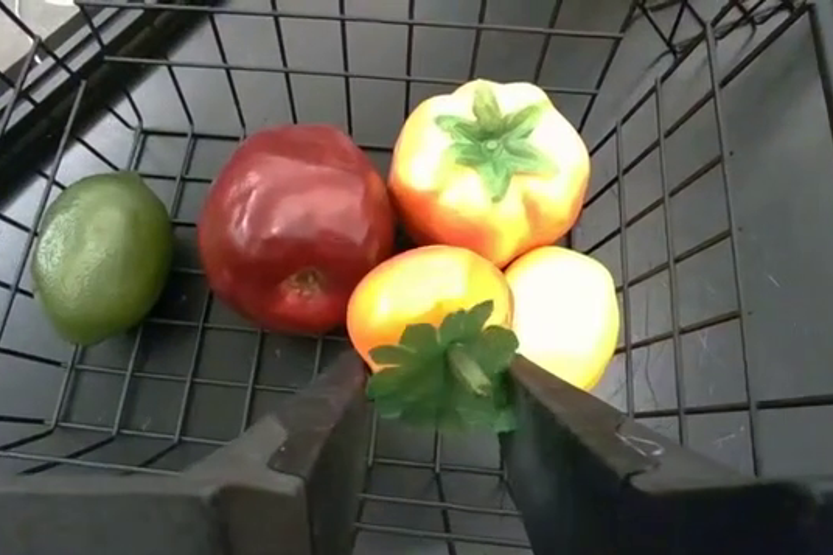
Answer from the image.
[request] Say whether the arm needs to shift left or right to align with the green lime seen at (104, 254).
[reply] Left
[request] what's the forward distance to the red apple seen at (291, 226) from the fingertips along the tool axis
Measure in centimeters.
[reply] 7.0 centimeters
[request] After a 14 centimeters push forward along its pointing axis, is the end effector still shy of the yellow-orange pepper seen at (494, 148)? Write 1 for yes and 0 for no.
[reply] 0
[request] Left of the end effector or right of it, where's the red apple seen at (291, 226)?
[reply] Left
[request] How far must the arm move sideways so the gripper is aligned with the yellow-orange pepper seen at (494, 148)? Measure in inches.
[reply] 1.2 inches right
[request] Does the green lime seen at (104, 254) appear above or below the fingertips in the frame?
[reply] Above
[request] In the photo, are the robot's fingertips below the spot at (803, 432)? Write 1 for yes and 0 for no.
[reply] 0
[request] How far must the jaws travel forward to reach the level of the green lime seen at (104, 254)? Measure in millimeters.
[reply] 91 millimeters
